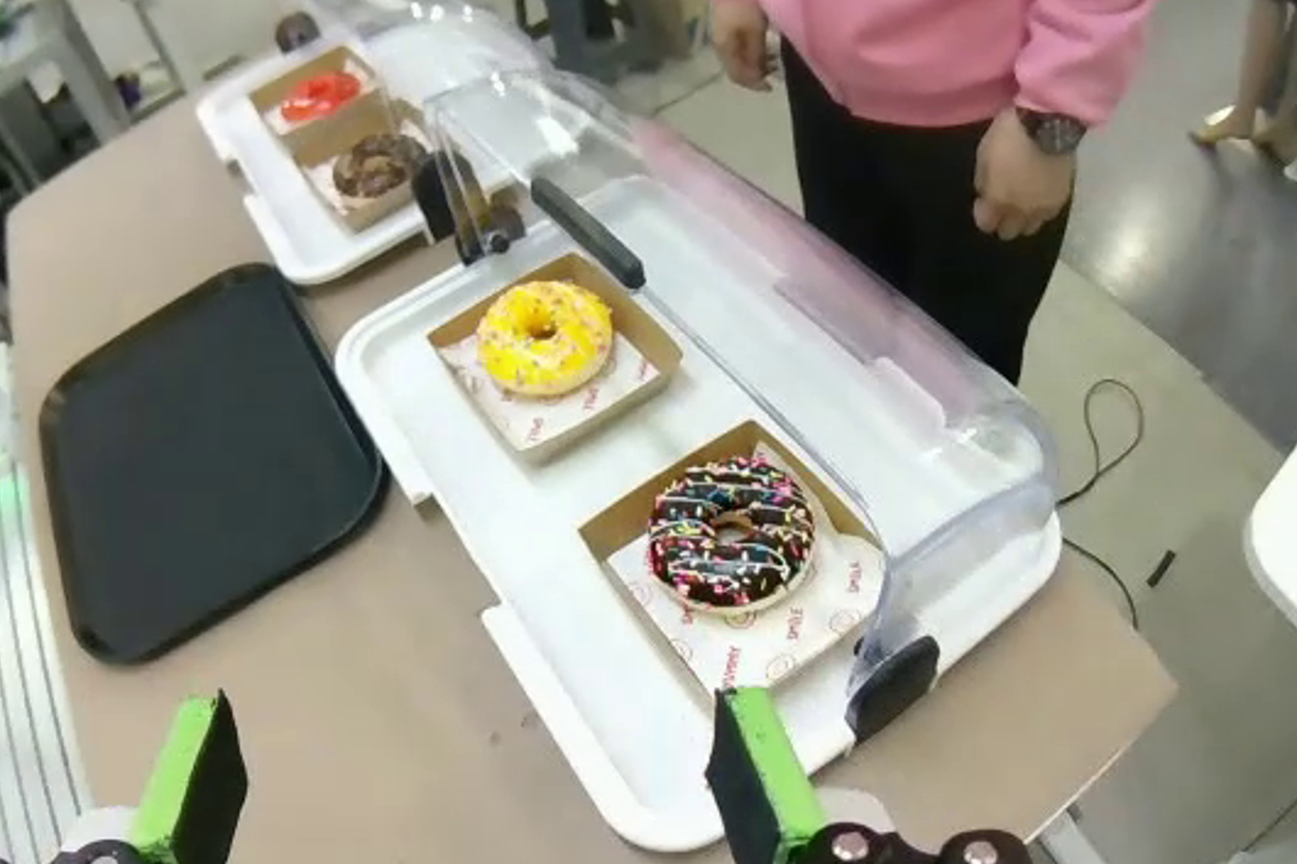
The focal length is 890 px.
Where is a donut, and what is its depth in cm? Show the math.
Location: (544, 338)
Edges: (478, 338), (613, 338)
Span in the image = 613 - 478 = 135 px
True span: about 9.3 cm
Distance from the camera = focal length * true span / span in the image = 890 * 9.3 / 135 = 61.3 cm
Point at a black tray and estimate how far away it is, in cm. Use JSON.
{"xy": [214, 463], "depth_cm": 65.7}
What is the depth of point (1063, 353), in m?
1.553
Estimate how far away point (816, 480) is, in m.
0.493
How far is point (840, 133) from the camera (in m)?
0.904
